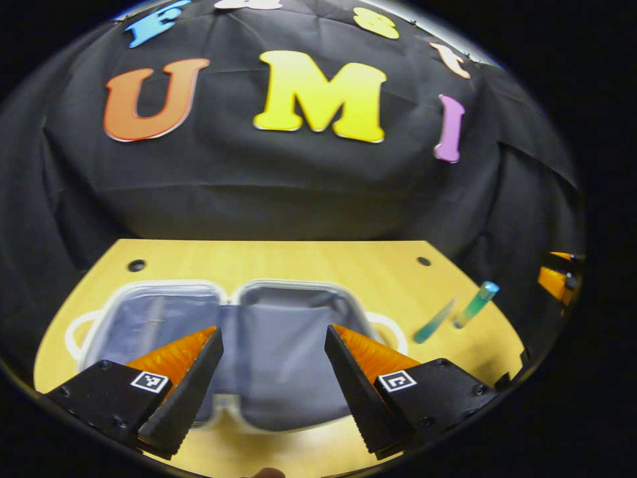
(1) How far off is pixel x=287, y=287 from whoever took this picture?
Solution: The depth is 34.2 centimetres.
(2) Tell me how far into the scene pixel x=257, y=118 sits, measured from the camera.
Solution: Its depth is about 39.9 centimetres.
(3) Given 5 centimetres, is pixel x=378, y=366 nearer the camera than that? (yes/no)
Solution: No.
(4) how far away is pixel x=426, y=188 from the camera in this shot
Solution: Pixel x=426, y=188 sits about 62.4 centimetres away.
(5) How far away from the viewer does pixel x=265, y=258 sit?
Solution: It's 50.1 centimetres away.
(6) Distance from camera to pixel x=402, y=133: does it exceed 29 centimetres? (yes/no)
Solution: Yes.
